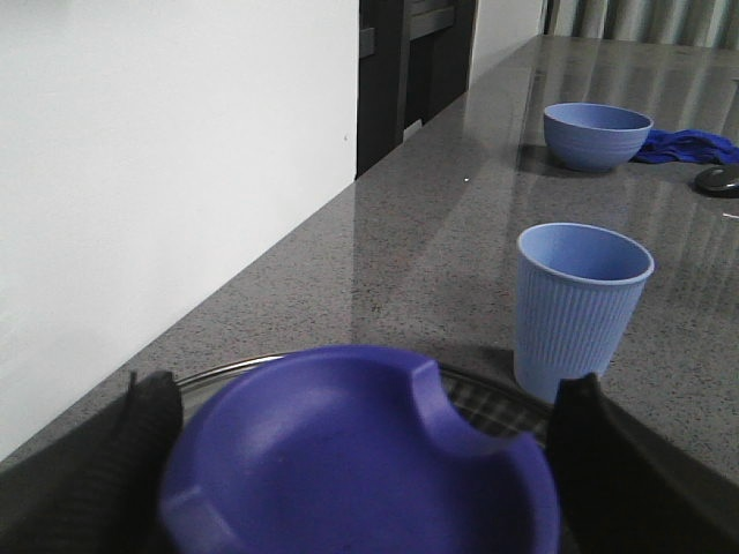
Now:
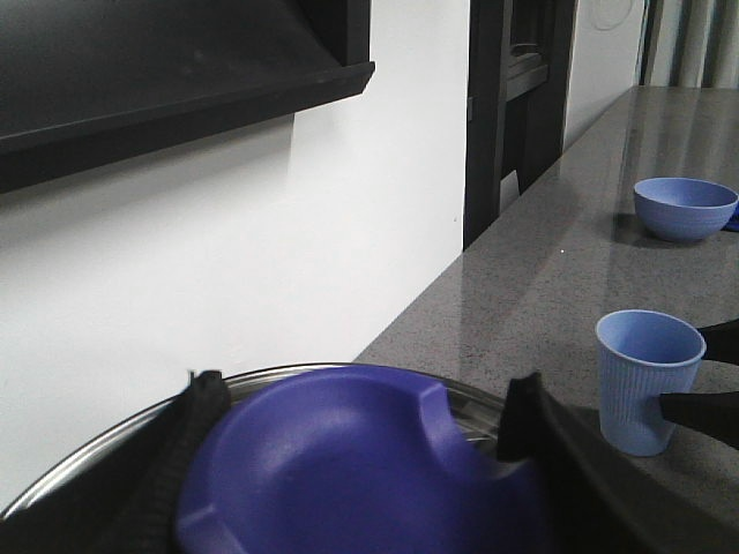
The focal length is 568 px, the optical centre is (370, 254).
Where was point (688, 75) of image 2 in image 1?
[590, 28]
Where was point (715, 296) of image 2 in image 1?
[628, 223]
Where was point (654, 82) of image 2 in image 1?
[557, 32]
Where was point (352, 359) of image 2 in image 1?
[205, 298]
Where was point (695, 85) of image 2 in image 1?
[597, 37]
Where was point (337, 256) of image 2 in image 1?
[168, 152]
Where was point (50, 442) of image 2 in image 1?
out of view
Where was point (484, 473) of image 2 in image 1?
on the gripper
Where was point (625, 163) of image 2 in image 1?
[531, 99]
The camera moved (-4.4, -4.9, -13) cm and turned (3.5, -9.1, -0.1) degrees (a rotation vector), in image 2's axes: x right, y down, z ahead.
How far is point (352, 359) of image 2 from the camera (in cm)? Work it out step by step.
Match in image 1: (205, 298)
Lens distortion: small
Without the rotation = (205, 298) rotated by (-3.5, 9.1, 0.1) degrees = (298, 331)
Shift in x = 298 - 352 = -54 px
Pixels from centre = 298 - 370 = -72 px
Depth = (focal length * move right - pixels from centre * move ahead) / shift = (568 * (-4.4) - (-72) * (-13)) / (-54) = (-2499.2 - 936) / (-54) = -3435.2 / (-54) = 63.6 cm
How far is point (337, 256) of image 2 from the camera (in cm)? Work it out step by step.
Match in image 1: (168, 152)
Lens distortion: small
Without the rotation = (168, 152) rotated by (-3.5, 9.1, 0.1) degrees = (266, 191)
Shift in x = 266 - 337 = -71 px
Pixels from centre = 266 - 370 = -104 px
Depth = (focal length * move right - pixels from centre * move ahead) / shift = (568 * (-4.4) - (-104) * (-13)) / (-71) = (-2499.2 - 1352) / (-71) = -3851.2 / (-71) = 54.2 cm
